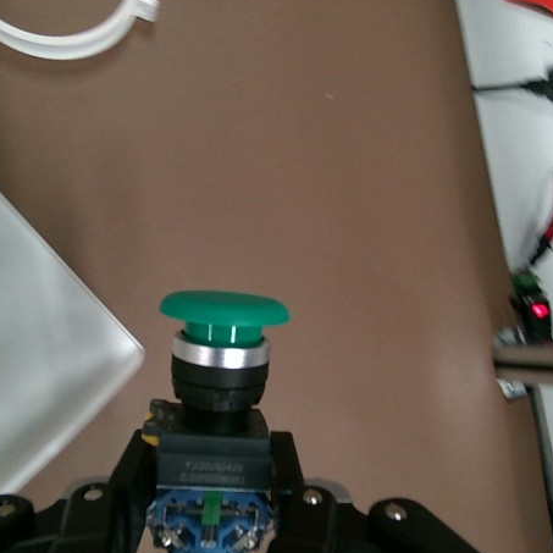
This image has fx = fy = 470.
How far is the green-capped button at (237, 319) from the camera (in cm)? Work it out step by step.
True span: about 3.5 cm
Edges: (167, 316), (285, 322)
Span in pixels = sqrt((285 - 167)^2 + (322 - 316)^2) = 118 px
Distance from the camera = focal length * true span / span in pixels = 470 * 3.5 / 118 = 13.9 cm
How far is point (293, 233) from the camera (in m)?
0.472
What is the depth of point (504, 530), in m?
0.517
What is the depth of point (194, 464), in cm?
13.3
